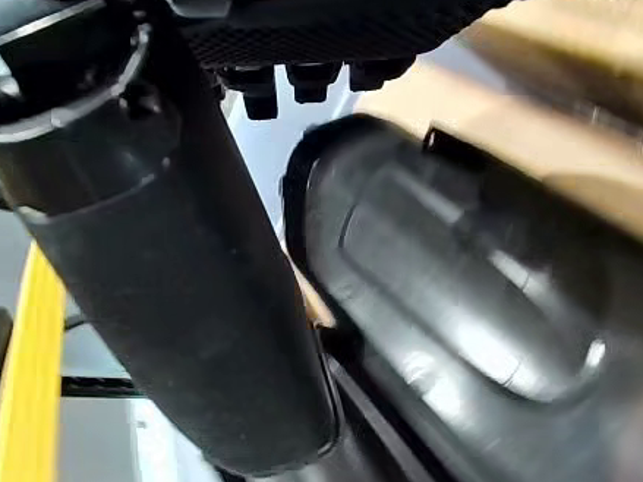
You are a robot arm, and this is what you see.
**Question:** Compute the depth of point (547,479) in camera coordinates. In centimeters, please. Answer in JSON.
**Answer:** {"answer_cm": 19.7}

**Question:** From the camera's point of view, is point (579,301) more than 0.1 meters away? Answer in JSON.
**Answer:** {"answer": true}

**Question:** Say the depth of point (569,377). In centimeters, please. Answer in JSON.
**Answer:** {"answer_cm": 19.8}

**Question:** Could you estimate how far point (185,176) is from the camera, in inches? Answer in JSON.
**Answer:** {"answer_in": 2.3}

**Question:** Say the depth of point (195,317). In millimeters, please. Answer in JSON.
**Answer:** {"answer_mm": 69}

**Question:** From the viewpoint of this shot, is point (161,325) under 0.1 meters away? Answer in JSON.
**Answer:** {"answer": true}

